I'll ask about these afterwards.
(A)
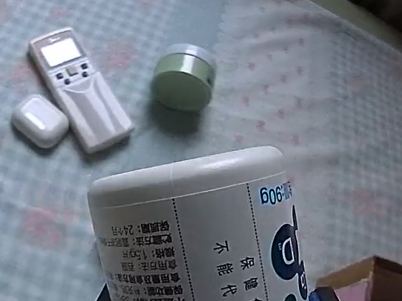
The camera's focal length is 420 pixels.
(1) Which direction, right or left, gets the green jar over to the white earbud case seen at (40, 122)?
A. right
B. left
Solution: B.
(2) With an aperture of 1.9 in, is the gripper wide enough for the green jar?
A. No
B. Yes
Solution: A.
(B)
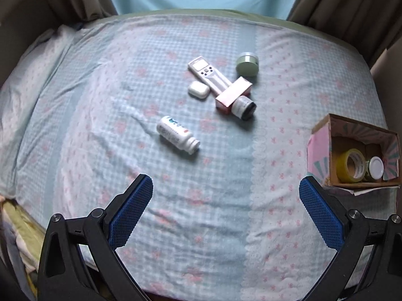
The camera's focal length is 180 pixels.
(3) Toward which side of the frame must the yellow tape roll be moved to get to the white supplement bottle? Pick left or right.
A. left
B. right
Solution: A.
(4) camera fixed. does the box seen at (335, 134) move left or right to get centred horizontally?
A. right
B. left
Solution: B.
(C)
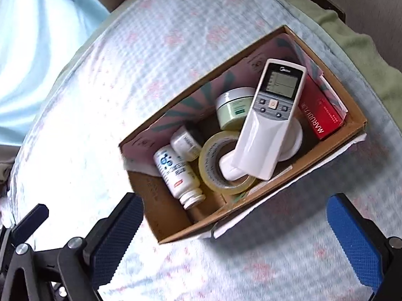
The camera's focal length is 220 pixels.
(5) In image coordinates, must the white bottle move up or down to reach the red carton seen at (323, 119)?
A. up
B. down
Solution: A.
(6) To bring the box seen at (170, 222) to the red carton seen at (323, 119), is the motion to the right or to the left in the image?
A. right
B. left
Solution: A.
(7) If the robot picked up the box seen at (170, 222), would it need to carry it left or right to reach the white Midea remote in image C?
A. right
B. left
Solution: A.
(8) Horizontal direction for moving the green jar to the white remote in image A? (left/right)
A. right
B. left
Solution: B.
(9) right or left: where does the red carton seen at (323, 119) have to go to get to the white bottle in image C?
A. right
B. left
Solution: B.
